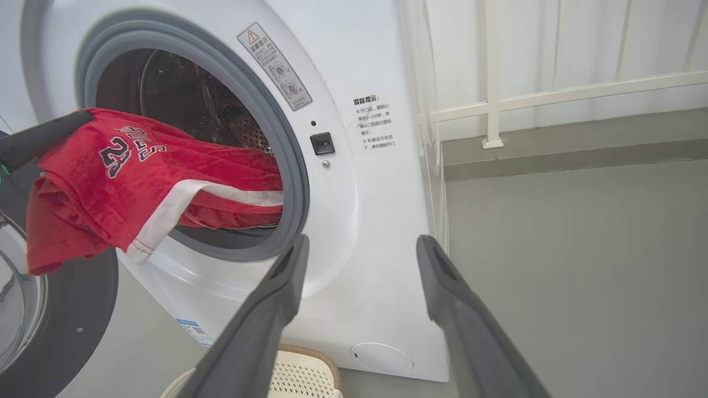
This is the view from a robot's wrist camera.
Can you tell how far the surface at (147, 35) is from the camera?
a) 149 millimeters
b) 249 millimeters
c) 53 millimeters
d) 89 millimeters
b)
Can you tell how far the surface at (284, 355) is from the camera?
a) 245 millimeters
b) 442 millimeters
b)
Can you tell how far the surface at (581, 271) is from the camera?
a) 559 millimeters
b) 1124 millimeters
a)
